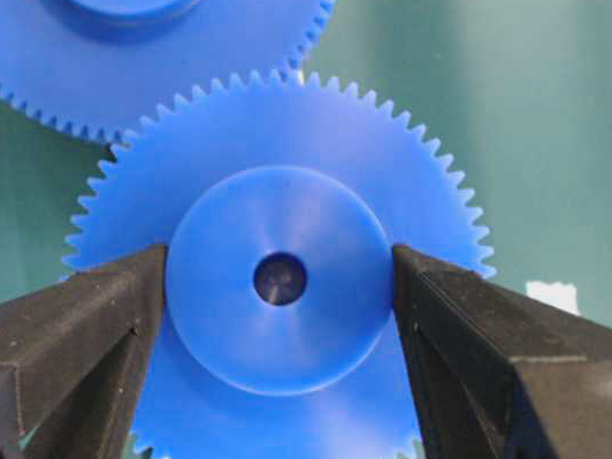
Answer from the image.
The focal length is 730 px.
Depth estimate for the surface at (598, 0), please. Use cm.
22.3 cm.
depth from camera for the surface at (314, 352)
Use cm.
12.3 cm.
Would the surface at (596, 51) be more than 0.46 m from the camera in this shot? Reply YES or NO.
NO.
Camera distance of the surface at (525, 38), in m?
0.225 m.
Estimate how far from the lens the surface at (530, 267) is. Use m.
0.230 m.
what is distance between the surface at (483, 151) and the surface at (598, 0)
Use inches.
2.2 in.
